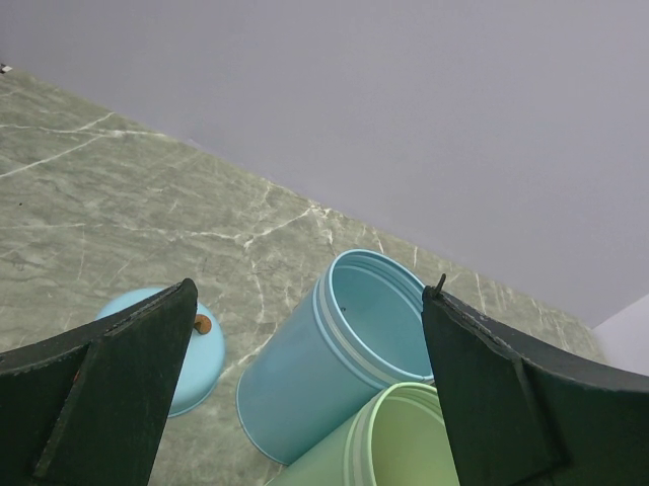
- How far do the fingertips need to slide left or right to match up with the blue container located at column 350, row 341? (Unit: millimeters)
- Close to 22 mm to the right.
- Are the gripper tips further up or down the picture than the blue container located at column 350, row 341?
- The gripper tips are further up in the picture.
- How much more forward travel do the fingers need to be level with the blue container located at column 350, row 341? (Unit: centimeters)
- 2.7 cm in the pointing direction.
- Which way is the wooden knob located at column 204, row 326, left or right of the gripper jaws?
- Hmm, left.
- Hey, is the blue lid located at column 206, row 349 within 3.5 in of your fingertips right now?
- No
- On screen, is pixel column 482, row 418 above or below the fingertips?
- In the picture, pixel column 482, row 418 is below the fingertips.
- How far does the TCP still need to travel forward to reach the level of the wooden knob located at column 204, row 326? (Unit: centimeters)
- About 7.8 cm along the axis.
